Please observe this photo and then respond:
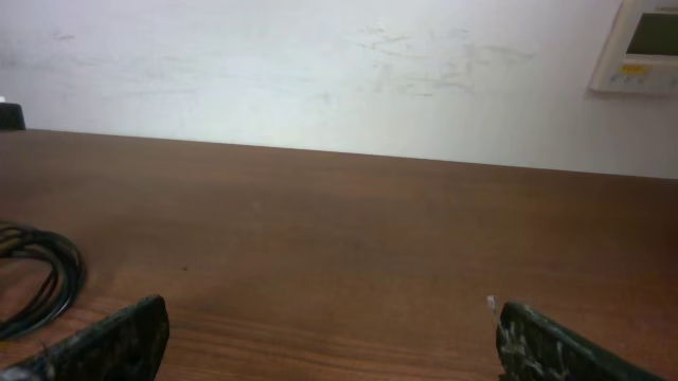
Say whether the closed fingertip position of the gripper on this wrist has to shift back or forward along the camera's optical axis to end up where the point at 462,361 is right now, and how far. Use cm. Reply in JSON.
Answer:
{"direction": "forward", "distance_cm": 17.7}

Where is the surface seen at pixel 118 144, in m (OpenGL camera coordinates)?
(-0.399, 0.082, -0.626)

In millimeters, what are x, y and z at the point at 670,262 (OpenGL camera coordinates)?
(384, -85, -392)

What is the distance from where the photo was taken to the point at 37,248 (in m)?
0.361

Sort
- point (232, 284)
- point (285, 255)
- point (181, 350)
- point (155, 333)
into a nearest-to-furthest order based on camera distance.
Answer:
point (155, 333)
point (181, 350)
point (232, 284)
point (285, 255)

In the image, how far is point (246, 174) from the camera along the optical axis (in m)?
0.545

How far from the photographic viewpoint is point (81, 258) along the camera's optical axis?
354mm

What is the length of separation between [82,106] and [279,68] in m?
0.397

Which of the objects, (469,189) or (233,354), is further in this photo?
(469,189)

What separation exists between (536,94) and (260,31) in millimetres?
460

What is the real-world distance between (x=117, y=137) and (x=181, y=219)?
1.155 feet

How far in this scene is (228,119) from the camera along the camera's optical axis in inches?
24.80

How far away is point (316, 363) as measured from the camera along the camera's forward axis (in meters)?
0.265

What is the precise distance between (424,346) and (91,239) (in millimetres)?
370

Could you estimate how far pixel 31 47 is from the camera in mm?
603

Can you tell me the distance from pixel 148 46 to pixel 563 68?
2.223ft

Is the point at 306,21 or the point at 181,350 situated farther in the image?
the point at 306,21

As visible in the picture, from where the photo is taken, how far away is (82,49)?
1.952 feet

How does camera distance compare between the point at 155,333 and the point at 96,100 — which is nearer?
the point at 155,333

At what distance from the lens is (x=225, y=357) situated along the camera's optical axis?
26.6 centimetres

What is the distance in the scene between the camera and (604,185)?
0.560m

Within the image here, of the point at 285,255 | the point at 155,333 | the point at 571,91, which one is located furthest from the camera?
the point at 571,91

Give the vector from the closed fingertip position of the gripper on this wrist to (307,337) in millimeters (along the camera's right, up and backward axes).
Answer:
(-23, -89, -191)

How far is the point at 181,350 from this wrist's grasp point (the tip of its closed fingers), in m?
0.232

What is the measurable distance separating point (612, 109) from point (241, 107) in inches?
24.58

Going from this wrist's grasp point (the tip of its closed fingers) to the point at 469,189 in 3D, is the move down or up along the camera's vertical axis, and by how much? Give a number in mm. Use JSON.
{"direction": "up", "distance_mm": 34}

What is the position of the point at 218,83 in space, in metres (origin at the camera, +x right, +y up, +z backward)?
(-0.205, 0.186, -0.600)
